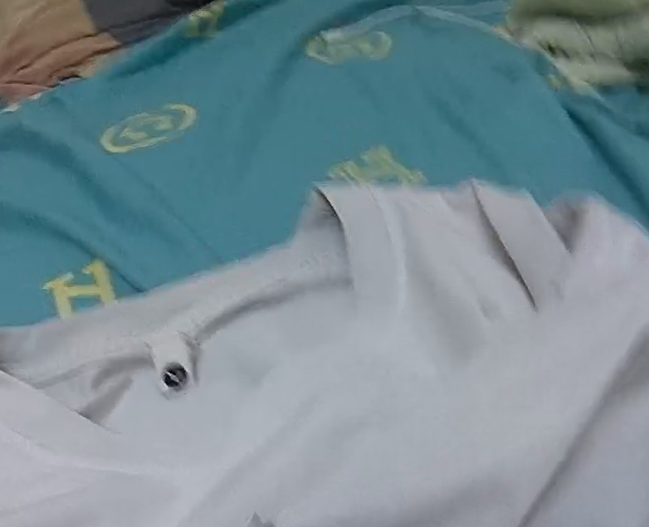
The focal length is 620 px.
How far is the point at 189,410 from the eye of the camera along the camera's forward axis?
0.193m

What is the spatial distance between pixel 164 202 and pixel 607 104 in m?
0.253

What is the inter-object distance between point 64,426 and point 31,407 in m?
0.017

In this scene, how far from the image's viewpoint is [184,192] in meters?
0.317

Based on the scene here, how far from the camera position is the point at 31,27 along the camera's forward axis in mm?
569

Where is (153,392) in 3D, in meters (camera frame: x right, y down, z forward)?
(-0.058, 0.043, 0.202)

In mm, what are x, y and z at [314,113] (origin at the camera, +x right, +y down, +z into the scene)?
(-5, -90, 360)

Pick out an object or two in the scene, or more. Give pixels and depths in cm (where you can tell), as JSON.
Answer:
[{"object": "white T-shirt", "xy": [430, 421]}, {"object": "teal bedsheet", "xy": [264, 140], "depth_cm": 34.4}]

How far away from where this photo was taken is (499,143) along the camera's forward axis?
1.003ft

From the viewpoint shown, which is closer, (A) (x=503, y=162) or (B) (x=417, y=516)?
(B) (x=417, y=516)

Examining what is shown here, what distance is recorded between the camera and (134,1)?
1.818 feet

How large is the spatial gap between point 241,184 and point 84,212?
0.289ft

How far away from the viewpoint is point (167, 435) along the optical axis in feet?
0.600

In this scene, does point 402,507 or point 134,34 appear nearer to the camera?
point 402,507

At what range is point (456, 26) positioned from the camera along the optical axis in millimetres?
454

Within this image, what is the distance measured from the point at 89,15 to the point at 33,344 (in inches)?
17.92

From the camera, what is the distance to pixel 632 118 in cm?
31.3

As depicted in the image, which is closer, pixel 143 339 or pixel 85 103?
pixel 143 339
